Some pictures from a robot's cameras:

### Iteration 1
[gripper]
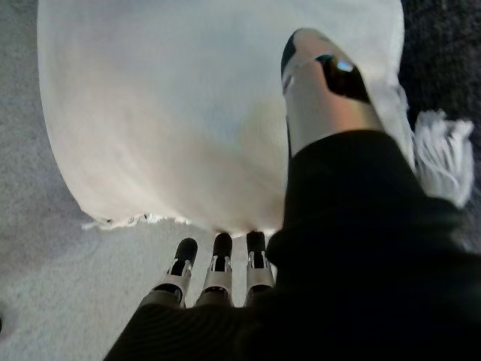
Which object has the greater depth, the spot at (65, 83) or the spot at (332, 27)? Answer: spot at (65, 83)
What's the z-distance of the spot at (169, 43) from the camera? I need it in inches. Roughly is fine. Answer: 4
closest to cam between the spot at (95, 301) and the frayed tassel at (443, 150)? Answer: frayed tassel at (443, 150)
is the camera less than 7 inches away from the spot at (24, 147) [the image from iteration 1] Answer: No

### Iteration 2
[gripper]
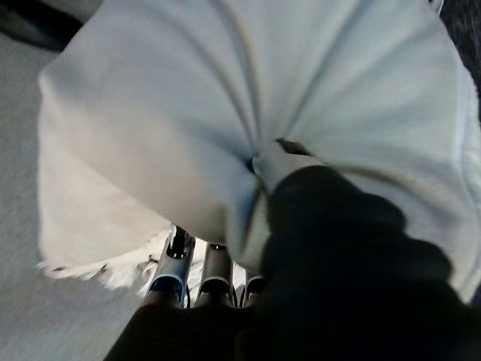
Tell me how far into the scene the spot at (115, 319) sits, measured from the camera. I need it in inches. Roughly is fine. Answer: 12
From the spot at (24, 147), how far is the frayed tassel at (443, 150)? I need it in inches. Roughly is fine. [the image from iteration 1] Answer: 16
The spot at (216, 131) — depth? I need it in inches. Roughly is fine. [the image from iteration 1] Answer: 4

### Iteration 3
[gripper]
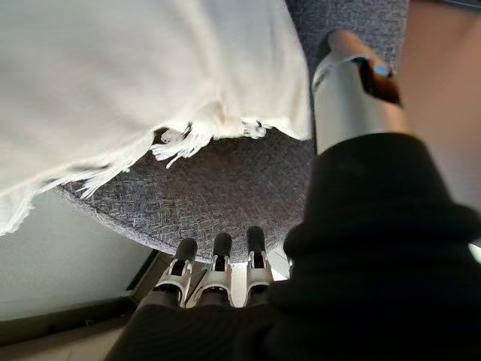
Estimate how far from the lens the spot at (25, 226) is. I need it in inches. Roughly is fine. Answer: 30
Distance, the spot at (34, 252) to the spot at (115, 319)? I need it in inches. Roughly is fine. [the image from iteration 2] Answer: 5
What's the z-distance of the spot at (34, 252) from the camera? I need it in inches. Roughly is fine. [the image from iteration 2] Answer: 11
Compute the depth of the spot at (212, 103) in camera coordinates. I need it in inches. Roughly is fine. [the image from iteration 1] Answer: 4
